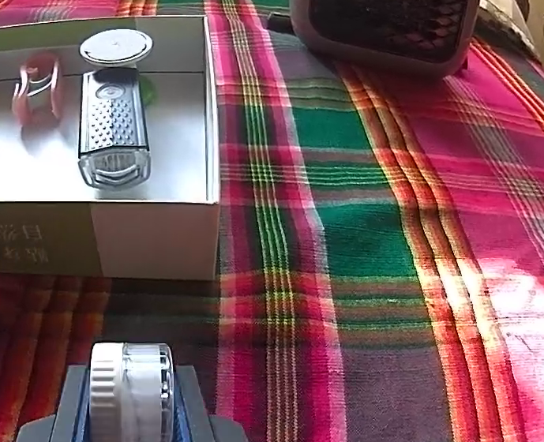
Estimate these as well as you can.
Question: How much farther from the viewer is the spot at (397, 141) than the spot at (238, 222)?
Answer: ~0.054 m.

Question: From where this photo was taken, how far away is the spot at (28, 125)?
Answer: ~0.209 m.

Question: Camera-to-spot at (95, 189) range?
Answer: ~0.183 m.

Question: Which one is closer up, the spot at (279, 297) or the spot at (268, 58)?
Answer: The spot at (279, 297).

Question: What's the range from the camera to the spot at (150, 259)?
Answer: ~0.149 m.

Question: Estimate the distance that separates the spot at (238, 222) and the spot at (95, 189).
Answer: ~0.058 m.

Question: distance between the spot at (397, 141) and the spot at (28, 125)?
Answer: ~0.181 m.

